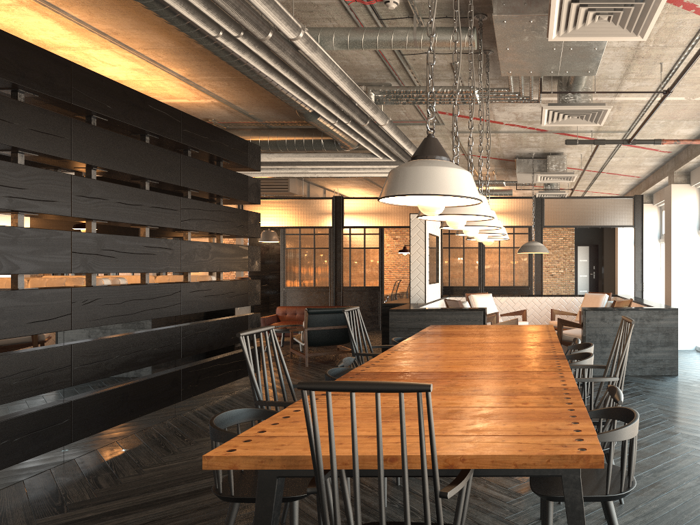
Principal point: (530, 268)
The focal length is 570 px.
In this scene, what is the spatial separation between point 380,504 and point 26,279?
484cm

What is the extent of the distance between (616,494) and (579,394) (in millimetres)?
431

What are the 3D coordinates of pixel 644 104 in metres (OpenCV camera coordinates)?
(1.23, -1.78, 6.18)

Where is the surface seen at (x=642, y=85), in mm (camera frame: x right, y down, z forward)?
(1094, -1782, 5554)

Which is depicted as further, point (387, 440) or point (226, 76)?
point (226, 76)

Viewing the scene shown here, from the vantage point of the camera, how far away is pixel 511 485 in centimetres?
347

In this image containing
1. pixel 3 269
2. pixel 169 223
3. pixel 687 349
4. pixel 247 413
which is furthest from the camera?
pixel 687 349

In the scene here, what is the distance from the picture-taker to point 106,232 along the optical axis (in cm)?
631

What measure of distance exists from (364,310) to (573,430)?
1101cm

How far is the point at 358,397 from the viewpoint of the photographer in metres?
2.35

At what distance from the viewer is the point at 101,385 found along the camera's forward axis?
4.22 meters

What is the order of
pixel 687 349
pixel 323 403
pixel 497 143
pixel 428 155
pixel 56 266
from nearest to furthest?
pixel 428 155 < pixel 323 403 < pixel 56 266 < pixel 497 143 < pixel 687 349

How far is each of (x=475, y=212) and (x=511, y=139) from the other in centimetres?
552

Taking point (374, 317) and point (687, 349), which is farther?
point (374, 317)

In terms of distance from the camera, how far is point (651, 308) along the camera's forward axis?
6972mm

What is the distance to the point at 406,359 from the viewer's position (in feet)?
10.9

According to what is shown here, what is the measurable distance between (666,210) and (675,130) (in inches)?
90.4

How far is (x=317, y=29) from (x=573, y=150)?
5202 millimetres

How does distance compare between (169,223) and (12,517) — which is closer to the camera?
(12,517)

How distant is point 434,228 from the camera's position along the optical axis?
885 cm

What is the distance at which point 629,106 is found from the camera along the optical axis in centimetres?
628

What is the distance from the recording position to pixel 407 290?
1492 cm

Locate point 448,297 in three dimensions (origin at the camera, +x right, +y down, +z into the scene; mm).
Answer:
(-1492, 527, 10411)
